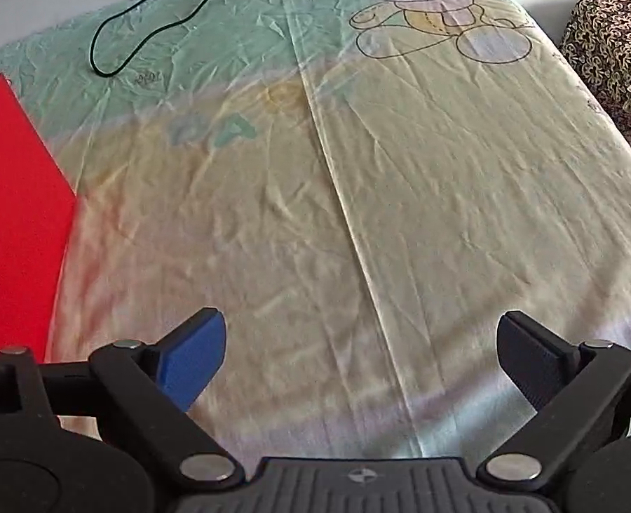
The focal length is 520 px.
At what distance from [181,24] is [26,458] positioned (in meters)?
0.565

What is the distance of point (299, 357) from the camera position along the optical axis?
274 mm

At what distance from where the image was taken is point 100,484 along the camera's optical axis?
0.055 metres

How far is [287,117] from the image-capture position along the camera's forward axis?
39.4cm

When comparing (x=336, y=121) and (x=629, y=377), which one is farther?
(x=336, y=121)

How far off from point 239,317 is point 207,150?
0.152 m

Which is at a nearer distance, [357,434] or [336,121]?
[357,434]

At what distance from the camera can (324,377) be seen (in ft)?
0.865

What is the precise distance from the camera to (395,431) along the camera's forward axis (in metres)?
0.238

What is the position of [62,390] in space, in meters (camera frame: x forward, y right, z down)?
(0.087, -0.047, 0.026)

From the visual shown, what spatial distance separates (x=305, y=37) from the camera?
46.3 centimetres

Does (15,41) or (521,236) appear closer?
(521,236)

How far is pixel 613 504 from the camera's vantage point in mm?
48

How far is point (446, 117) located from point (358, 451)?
0.239 metres

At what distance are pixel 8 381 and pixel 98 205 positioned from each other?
0.323m

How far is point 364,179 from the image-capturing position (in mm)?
339

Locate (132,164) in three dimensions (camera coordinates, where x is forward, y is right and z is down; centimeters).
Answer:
(39.9, -14.9, -7.0)

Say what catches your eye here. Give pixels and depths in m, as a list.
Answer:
- bed sheet (363, 168): 0.346 m
